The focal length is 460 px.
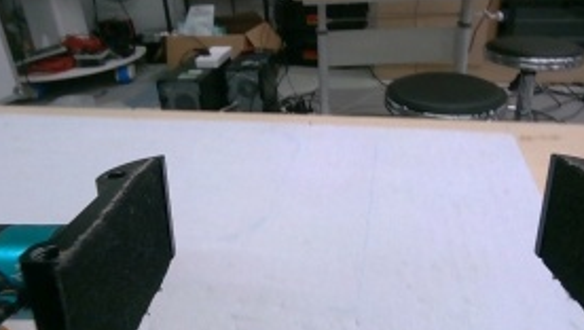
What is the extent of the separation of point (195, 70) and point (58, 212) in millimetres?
1459

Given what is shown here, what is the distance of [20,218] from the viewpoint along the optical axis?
0.350 metres

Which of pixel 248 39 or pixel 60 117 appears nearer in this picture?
pixel 60 117

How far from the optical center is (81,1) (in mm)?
3072

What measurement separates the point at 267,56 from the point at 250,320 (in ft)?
5.969

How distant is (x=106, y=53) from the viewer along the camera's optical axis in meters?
2.865

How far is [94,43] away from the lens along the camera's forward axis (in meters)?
2.812

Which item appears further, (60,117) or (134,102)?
(134,102)

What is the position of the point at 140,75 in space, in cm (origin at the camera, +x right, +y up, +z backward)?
(-100.0, 59.7, -307.1)

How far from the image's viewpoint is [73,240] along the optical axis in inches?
2.75

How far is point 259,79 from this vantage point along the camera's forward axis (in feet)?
6.031

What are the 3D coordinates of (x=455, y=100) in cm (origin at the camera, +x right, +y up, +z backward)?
(41.5, 16.4, -114.9)

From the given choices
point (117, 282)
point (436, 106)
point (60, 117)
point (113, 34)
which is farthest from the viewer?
point (113, 34)

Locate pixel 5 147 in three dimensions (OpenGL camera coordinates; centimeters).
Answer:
(-29.1, 1.8, -47.3)

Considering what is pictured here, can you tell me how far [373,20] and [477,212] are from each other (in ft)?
7.951

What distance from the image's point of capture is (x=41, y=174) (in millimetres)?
414

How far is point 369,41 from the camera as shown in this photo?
6.288ft

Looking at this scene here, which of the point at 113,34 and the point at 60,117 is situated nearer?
the point at 60,117

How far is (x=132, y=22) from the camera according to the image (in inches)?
126.81

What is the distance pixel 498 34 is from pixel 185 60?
1.654 m

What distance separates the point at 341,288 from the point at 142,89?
2706mm

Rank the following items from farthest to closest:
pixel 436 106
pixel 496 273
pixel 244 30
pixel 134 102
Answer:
pixel 244 30
pixel 134 102
pixel 436 106
pixel 496 273

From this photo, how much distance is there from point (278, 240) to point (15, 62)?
280.4cm
